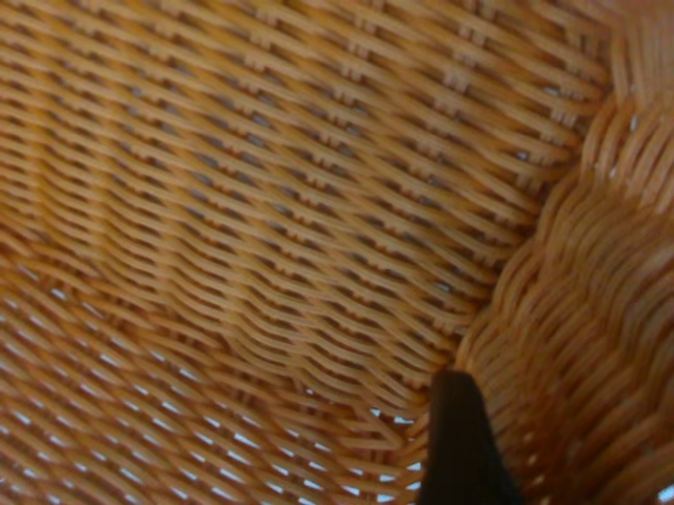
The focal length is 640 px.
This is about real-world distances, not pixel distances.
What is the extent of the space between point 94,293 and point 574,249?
14.4 cm

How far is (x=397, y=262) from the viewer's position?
16.4 cm

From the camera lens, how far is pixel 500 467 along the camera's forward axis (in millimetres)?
90

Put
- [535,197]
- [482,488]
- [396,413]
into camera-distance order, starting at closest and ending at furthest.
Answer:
[482,488], [535,197], [396,413]

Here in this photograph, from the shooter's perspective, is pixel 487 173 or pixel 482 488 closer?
pixel 482 488

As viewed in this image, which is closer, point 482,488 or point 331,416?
point 482,488

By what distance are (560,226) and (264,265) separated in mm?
81

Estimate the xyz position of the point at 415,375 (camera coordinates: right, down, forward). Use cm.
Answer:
(2.3, 3.2, 17.4)

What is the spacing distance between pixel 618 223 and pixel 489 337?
4.4cm

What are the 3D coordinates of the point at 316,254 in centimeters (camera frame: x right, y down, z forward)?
(-0.4, -0.1, 17.2)

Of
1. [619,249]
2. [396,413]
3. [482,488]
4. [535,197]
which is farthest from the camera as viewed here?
[396,413]

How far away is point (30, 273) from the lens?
0.663 feet

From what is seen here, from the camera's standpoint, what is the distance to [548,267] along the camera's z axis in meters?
0.134

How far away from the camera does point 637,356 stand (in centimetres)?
9.7

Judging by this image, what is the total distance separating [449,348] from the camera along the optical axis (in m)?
0.168

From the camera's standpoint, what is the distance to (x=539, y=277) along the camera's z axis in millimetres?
137

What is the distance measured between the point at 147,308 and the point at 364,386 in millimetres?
71

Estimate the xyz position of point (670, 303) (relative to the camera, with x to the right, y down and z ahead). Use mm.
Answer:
(49, 7, 93)

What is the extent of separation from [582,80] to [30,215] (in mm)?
164

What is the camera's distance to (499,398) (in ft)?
0.434

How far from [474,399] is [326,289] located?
71mm

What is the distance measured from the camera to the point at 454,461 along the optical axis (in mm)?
92

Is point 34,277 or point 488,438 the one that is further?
point 34,277
